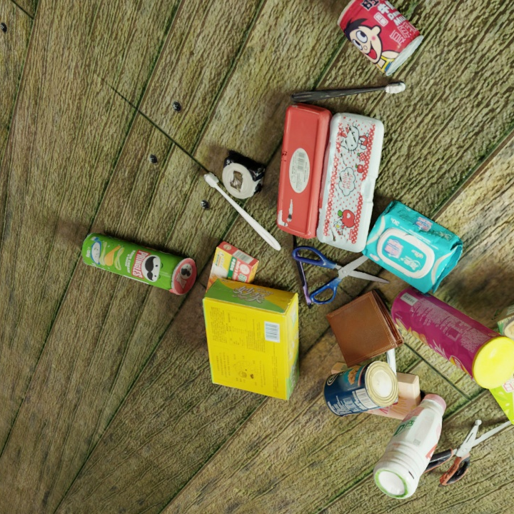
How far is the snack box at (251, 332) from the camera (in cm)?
118.9
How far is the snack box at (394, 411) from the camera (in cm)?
115.4
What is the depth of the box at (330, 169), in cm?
96.7
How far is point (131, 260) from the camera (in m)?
1.24
